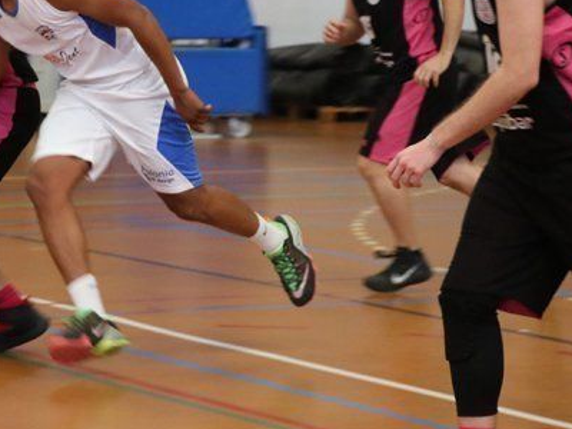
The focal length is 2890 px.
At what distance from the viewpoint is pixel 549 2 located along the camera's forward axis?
7343mm

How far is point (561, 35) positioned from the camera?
24.3 ft

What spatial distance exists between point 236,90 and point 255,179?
269 inches

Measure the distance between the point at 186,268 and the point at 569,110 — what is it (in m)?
7.94

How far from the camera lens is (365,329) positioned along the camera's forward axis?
1231 centimetres

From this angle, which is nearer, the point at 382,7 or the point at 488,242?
the point at 488,242

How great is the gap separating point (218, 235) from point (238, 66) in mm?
11817

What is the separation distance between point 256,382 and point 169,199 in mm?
1235

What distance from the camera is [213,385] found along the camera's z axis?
10.4m

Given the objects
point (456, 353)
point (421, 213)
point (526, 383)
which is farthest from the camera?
point (421, 213)

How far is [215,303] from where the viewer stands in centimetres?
1341

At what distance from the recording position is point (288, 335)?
12.1 meters

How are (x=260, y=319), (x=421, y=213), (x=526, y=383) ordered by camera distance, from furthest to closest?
1. (x=421, y=213)
2. (x=260, y=319)
3. (x=526, y=383)

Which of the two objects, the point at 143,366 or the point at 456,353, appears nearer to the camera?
the point at 456,353

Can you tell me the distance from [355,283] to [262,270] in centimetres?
90

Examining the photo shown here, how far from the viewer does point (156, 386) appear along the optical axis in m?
10.4

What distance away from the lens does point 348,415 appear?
9.61 metres

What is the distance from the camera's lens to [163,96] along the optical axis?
448 inches

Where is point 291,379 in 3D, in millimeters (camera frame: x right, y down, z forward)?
(18, 602, 10566)

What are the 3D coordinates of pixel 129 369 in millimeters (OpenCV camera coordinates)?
(-591, 586, 10923)

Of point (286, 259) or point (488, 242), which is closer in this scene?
point (488, 242)

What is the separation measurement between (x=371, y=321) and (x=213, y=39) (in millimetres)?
16919

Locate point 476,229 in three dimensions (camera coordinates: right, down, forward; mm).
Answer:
(507, 40, 7724)
